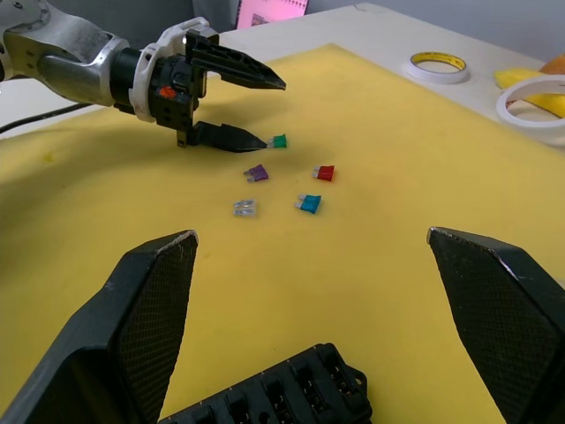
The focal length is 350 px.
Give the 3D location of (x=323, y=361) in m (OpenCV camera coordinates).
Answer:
(0.019, 0.070, 0.157)

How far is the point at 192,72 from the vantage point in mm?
272

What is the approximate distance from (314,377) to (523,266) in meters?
0.11

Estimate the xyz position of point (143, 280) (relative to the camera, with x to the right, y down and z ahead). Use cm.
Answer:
(-2.7, 1.4, 6.8)

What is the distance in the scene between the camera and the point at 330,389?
5.81 inches

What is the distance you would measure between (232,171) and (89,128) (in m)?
0.17

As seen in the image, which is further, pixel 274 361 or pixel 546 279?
pixel 274 361

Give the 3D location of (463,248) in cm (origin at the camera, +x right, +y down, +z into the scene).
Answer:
(4.5, 1.0, 8.6)

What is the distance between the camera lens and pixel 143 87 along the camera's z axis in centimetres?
27.1

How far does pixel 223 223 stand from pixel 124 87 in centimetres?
14.3

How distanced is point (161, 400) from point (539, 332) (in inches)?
2.97

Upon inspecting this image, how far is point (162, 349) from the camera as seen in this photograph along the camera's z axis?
0.244 feet

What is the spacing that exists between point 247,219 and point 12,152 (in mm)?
242

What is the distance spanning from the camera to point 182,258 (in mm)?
91

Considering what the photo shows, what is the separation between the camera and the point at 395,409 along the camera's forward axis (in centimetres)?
16.2

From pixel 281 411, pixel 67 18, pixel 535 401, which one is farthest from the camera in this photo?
pixel 67 18

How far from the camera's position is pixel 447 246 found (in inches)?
3.71

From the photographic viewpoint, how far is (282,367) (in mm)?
157

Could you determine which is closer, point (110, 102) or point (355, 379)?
point (355, 379)

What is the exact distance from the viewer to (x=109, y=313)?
61 millimetres

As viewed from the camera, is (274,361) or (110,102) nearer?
(274,361)

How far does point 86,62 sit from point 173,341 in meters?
0.27

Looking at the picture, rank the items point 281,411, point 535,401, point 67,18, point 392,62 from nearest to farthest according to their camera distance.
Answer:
point 535,401 < point 281,411 < point 67,18 < point 392,62
